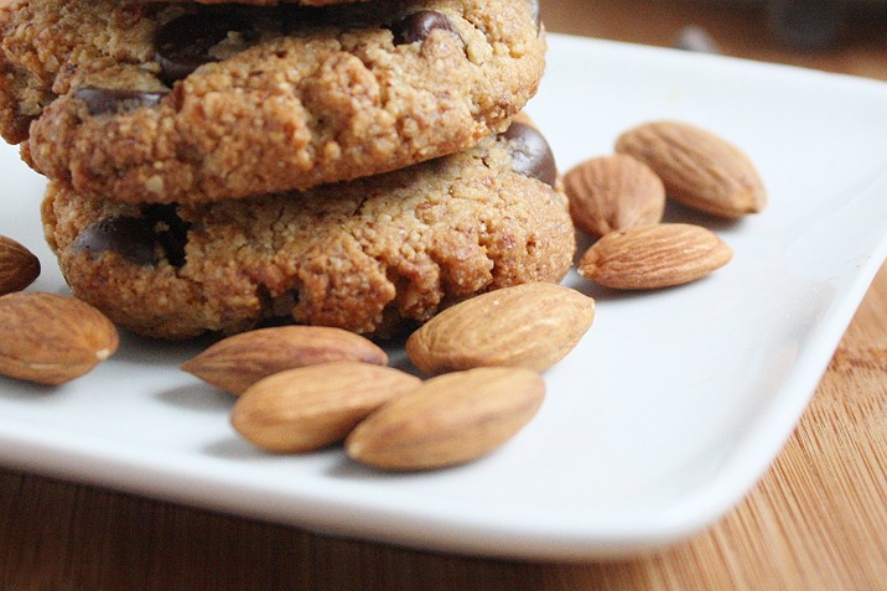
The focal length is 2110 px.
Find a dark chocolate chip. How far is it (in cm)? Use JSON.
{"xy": [138, 237], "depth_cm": 24.5}
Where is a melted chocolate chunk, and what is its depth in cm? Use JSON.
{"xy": [196, 39], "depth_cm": 24.0}
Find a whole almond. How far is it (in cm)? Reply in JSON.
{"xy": [278, 353], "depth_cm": 23.0}
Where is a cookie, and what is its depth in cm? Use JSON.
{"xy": [252, 88], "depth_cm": 23.4}
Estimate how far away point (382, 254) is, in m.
0.24
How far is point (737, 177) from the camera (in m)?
0.28
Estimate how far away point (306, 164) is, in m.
0.23
